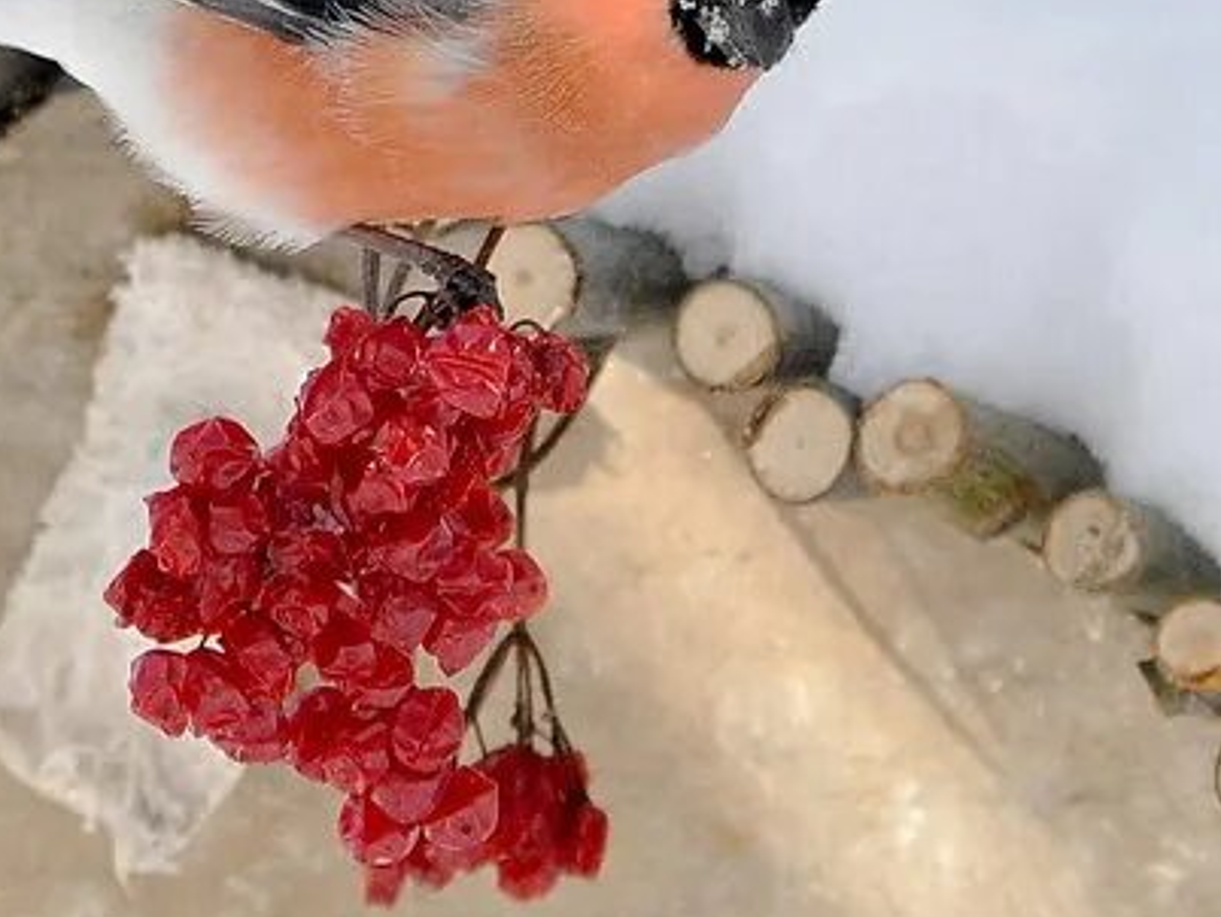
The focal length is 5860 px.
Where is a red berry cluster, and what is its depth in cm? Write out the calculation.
Location: (369, 599)
Endpoints: (341, 308), (426, 882)
Span in the image = √((426 - 341)² + (882 - 308)²) = 580 px
True span ≈ 6.7 cm
Depth = focal length · true span / span in the image = 5860 · 6.7 / 580 = 67.7 cm
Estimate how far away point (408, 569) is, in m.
0.672
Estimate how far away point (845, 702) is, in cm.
79.0
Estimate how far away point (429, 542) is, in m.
0.671
